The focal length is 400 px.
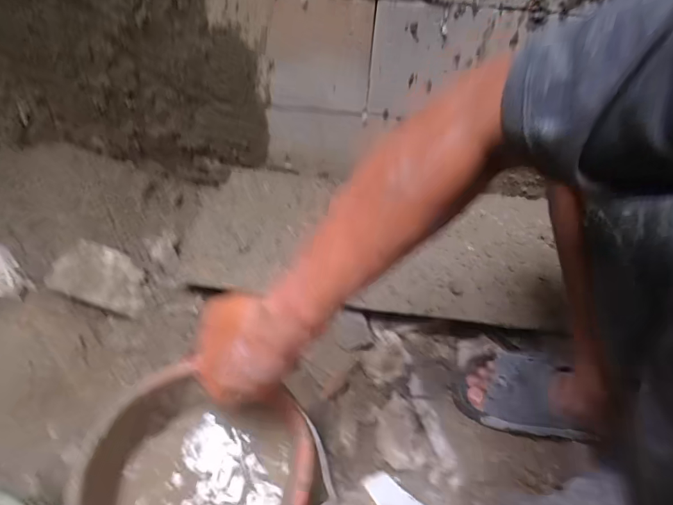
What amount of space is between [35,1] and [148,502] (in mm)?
822

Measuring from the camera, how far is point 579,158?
0.812 feet

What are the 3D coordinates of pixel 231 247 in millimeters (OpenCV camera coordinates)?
(-200, -10, 771)

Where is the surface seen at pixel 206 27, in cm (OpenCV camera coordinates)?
(-22.3, -38.4, 68.9)

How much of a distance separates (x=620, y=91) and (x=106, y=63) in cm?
85.6

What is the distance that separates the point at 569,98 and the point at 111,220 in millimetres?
895

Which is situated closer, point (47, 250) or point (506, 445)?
point (506, 445)

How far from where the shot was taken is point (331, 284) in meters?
0.335

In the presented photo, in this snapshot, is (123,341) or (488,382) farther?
(123,341)

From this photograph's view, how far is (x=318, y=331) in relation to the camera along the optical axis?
348mm

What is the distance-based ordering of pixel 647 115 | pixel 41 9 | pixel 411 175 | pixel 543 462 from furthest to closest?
pixel 41 9
pixel 543 462
pixel 411 175
pixel 647 115

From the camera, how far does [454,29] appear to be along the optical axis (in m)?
0.629

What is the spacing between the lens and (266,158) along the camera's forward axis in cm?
91.7

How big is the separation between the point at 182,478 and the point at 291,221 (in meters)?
0.481

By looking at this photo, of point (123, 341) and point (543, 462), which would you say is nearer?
point (543, 462)

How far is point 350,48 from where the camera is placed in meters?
0.718

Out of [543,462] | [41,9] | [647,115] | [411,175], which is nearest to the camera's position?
[647,115]

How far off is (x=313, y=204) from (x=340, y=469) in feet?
1.622

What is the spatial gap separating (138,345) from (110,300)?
0.318ft

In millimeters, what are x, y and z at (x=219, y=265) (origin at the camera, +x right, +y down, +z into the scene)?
(-215, 24, 742)

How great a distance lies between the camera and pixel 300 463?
458mm

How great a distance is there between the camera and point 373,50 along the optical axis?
2.329 ft

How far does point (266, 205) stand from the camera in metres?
0.830
